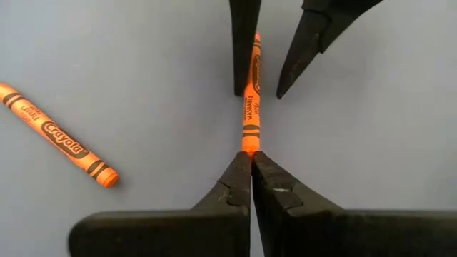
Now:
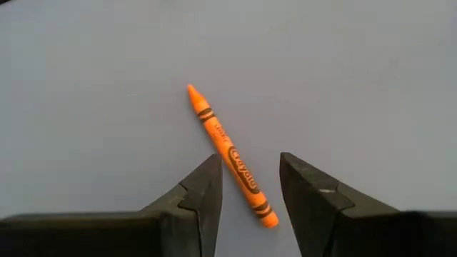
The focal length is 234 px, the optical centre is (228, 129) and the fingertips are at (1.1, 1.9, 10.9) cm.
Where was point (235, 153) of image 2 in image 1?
[52, 127]
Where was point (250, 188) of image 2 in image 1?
[73, 154]
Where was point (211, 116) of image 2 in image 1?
[16, 99]
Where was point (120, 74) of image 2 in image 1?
out of view
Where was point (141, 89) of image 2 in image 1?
out of view
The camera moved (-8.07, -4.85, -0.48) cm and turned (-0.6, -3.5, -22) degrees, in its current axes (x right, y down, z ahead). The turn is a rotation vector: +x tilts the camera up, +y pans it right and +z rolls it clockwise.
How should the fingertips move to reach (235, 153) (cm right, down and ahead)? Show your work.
In image 1: (52, 127)
Lens distortion: small
With the camera's turn undone = (52, 127) rotated by (0.6, 3.5, 22) degrees = (86, 64)
Parallax in x = 86 - 235 = -149 px
Pixels from centre = 86 - 228 = -142 px
Depth = (focal length × move right - pixels from centre × move ahead) / parallax = (234 × (-8.07) - (-142) × (-0.48)) / (-149) = (-1888.38 - 68.16) / (-149) = -1956.54 / (-149) = 13.1 cm
Right of the camera = (x - centre x) × depth / focal length = (235 - 228) × 13.1 / 234 = 0.4 cm
Down from the camera = (y - centre y) × depth / focal length = (153 - 129) × 13.1 / 234 = 1.3 cm
Offset = (right, down, depth) - fingertips = (0.4, 1.3, 13.1) - (1.1, 1.9, 10.9) = (-0.7, -0.6, 2.2) cm
Between the fingers? no
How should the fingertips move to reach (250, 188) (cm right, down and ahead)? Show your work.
In image 1: (73, 154)
Lens distortion: small
With the camera's turn undone = (73, 154) rotated by (0.6, 3.5, 22) degrees = (95, 96)
Parallax in x = 95 - 250 = -155 px
Pixels from centre = 95 - 228 = -133 px
Depth = (focal length × move right - pixels from centre × move ahead) / parallax = (234 × (-8.07) - (-133) × (-0.48)) / (-155) = (-1888.38 - 63.84) / (-155) = -1952.22 / (-155) = 12.6 cm
Right of the camera = (x - centre x) × depth / focal length = (250 - 228) × 12.6 / 234 = 1.2 cm
Down from the camera = (y - centre y) × depth / focal length = (188 - 129) × 12.6 / 234 = 3.2 cm
Offset = (right, down, depth) - fingertips = (1.2, 3.2, 12.6) - (1.1, 1.9, 10.9) = (0.1, 1.3, 1.7) cm
Between the fingers? no
